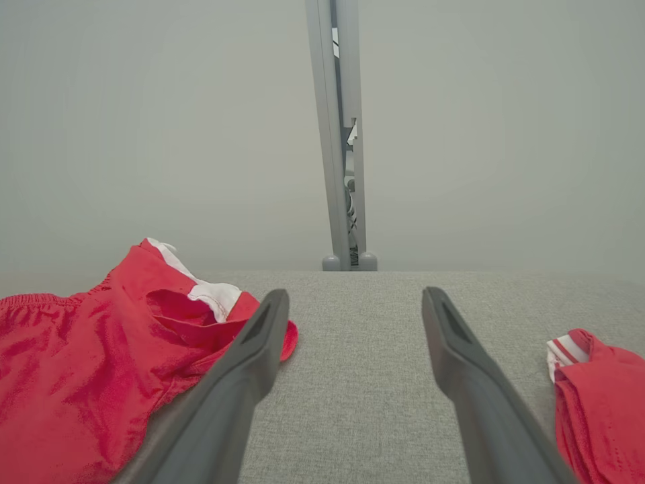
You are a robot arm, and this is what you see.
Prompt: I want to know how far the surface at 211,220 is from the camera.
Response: 69.1 cm

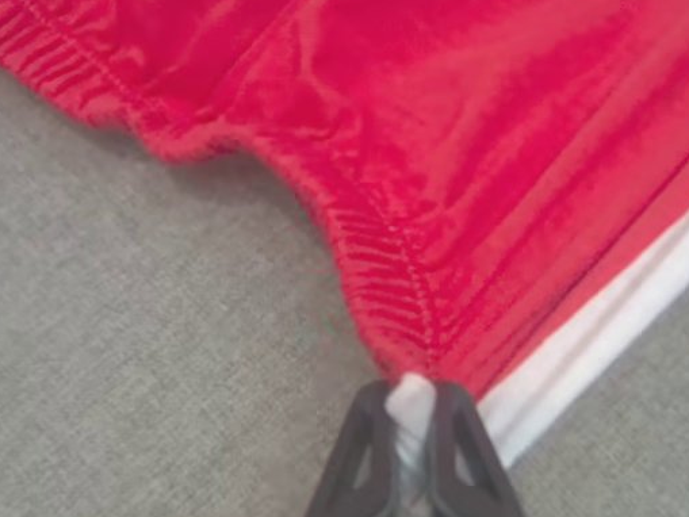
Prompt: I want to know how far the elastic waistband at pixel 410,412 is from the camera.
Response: 9.6 cm

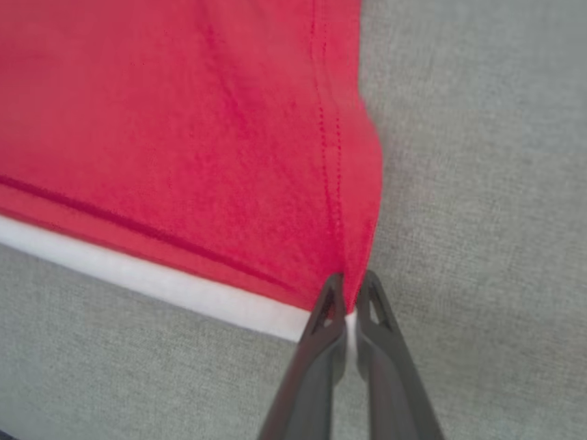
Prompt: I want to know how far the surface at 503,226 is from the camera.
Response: 11.4 cm

